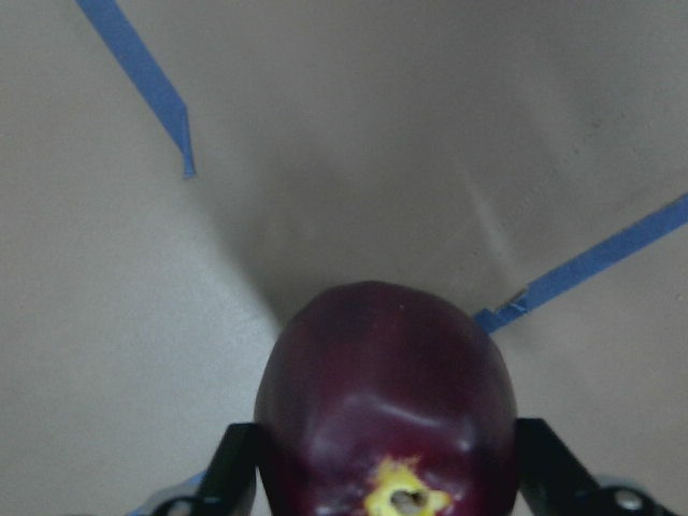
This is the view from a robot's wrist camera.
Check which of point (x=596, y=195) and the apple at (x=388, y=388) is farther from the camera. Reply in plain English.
The farther one is point (x=596, y=195).
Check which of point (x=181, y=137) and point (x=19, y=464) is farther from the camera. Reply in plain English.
The farther one is point (x=19, y=464).
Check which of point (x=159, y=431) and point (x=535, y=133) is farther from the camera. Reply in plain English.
The farther one is point (x=159, y=431).
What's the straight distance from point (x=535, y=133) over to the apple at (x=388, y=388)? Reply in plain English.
Just about 9.7 centimeters.
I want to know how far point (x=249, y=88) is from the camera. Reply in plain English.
Looks like 15.7 centimeters.
